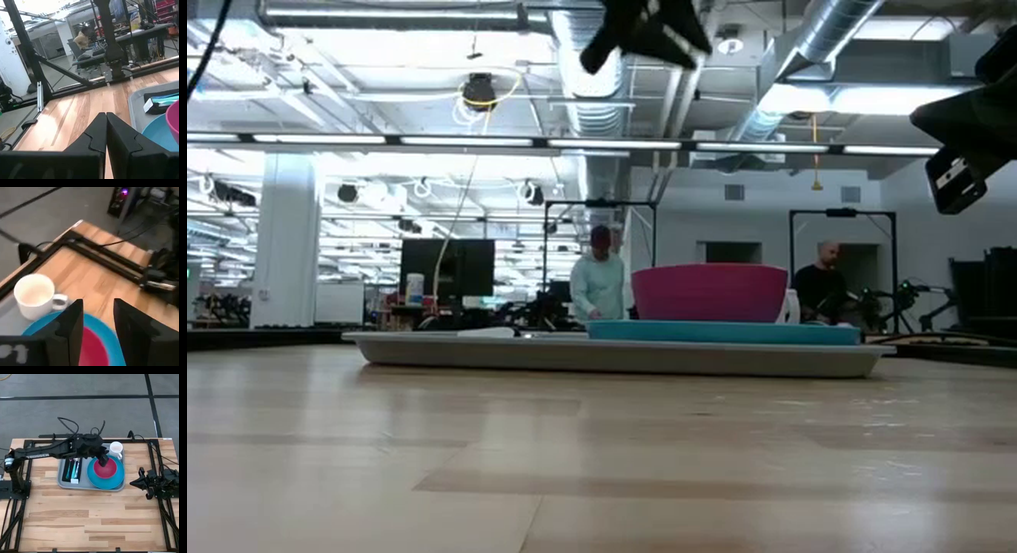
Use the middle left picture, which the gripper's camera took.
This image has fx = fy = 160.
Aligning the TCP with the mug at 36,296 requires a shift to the left.
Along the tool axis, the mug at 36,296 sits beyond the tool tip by 22 centimeters.
